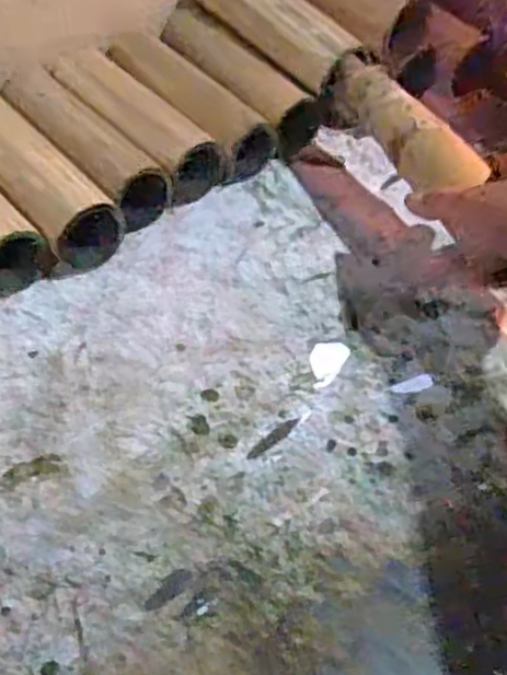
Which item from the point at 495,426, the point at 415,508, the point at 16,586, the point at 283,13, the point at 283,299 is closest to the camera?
the point at 16,586

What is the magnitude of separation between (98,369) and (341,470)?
176mm

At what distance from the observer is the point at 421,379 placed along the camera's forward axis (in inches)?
20.86

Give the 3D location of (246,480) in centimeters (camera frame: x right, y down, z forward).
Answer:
(-0.4, 8.9, 46.9)

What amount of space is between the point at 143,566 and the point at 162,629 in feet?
0.13

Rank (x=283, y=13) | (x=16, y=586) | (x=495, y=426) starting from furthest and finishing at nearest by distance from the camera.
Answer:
(x=283, y=13) > (x=495, y=426) > (x=16, y=586)

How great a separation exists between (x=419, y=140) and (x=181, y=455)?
0.28 meters

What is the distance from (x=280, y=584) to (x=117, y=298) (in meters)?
0.25

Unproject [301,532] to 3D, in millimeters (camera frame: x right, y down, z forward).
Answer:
(29, 115, 448)

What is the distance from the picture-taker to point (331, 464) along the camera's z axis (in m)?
0.48

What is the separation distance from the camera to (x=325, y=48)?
0.66 metres

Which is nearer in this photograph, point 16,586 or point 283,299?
point 16,586

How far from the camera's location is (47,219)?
547 millimetres

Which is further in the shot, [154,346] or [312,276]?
[312,276]

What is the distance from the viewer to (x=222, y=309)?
56.4cm

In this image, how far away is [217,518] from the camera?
0.45 meters

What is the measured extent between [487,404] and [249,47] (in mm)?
373

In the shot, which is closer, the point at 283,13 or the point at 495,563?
the point at 495,563

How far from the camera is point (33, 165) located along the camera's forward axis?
573mm

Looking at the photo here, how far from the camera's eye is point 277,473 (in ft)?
1.56

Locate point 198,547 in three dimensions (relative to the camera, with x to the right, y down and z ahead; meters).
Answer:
(-0.032, 0.122, 0.435)

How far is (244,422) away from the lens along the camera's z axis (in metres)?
0.50

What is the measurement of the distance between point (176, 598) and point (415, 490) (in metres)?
0.16
